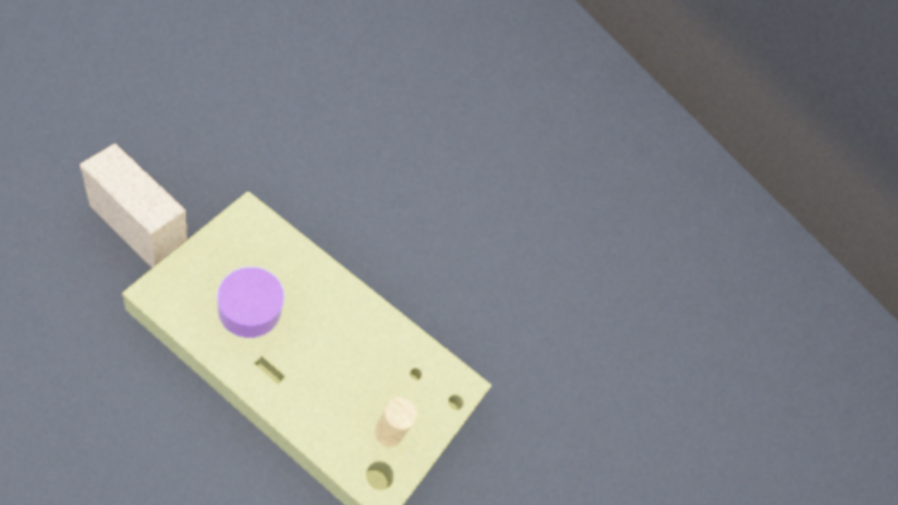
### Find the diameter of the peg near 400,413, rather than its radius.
Roughly 1.8 centimeters.

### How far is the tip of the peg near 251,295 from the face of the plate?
Roughly 1.9 centimeters.

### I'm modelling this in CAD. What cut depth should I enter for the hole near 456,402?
Roughly 1.5 centimeters.

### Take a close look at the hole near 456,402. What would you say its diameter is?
Roughly 1.0 centimeters.

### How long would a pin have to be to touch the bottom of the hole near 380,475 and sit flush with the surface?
Roughly 2.1 centimeters.

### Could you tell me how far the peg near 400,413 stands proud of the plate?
Roughly 3.4 centimeters.

